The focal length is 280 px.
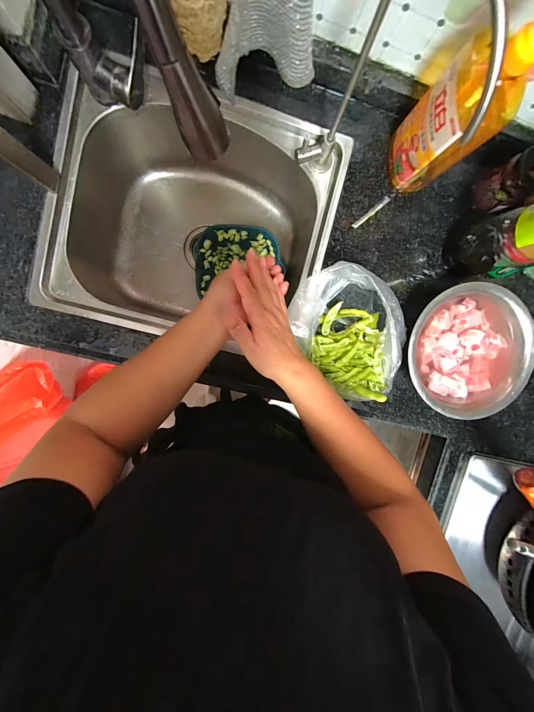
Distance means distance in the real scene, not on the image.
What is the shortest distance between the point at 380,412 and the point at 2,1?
77.9cm

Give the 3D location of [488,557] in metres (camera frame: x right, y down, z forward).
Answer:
(0.458, 0.416, 0.586)

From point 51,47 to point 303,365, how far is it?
572 mm

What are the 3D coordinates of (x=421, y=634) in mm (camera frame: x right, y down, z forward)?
(95, 171, 173)

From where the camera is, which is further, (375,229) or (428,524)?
(375,229)

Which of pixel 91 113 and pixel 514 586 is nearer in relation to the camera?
pixel 91 113

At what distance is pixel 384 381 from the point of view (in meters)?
0.497

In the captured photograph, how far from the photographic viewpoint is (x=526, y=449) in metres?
0.593

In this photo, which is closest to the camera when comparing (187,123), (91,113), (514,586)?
(187,123)

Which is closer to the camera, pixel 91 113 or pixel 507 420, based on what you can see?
pixel 91 113

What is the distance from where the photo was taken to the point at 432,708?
0.147 metres

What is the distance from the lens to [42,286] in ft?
1.512

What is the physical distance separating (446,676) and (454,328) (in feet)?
1.539

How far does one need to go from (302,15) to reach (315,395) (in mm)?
339

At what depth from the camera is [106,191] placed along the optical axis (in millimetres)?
540

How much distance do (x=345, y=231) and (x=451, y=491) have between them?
564mm

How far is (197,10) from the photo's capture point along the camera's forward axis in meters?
0.212

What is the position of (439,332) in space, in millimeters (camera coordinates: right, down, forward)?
(300, -41, 494)

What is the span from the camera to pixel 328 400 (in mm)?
349

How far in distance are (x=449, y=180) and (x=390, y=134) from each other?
0.133 metres

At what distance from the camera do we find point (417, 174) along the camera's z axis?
0.431m

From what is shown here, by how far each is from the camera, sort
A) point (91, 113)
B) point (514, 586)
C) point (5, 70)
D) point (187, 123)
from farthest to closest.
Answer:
point (514, 586) → point (91, 113) → point (5, 70) → point (187, 123)

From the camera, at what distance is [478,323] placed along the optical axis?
0.498 m
